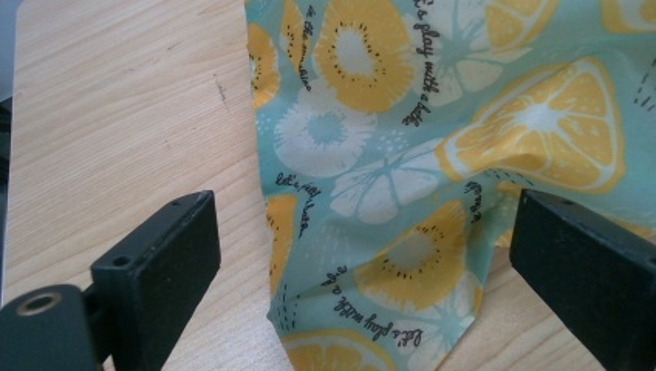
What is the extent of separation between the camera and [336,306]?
12.2 cm

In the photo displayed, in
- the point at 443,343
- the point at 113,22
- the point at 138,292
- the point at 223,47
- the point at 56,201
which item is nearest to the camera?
the point at 138,292

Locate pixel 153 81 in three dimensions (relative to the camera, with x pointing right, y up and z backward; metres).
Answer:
(-0.125, 0.075, -0.239)

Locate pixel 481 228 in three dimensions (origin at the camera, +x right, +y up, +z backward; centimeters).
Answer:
(5.3, -1.5, -11.5)

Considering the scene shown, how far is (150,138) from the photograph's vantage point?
0.692 ft

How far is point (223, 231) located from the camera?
6.62 inches

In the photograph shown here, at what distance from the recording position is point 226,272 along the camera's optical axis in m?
0.157

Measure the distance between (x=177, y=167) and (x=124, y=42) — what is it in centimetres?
15.3

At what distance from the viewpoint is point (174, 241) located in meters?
0.071

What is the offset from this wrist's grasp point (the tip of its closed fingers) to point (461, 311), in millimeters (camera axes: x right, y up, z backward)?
(41, -40, -13)

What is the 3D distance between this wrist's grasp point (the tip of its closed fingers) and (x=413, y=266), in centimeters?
3.5

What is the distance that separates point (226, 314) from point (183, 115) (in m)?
0.132

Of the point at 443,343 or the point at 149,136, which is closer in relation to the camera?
the point at 443,343

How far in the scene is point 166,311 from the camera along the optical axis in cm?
6.9

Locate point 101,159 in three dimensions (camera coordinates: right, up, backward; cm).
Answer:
(-14.3, 1.6, -21.0)

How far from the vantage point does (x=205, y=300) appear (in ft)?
0.498

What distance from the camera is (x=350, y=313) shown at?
122 mm

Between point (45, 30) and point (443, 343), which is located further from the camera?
point (45, 30)

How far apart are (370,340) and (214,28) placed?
0.246 m

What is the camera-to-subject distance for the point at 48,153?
0.223 meters

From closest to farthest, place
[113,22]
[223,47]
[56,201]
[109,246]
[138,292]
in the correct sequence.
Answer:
[138,292] < [109,246] < [56,201] < [223,47] < [113,22]

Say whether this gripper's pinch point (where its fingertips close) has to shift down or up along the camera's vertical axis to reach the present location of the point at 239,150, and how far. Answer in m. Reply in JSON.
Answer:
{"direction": "up", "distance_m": 0.028}

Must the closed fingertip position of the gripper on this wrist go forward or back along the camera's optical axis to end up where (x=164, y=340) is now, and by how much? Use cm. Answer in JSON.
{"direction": "back", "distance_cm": 4.4}

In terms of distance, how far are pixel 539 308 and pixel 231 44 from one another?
0.242 m

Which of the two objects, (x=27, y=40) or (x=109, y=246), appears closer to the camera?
(x=109, y=246)

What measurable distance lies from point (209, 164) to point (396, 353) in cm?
13.7

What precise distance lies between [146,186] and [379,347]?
0.154 meters
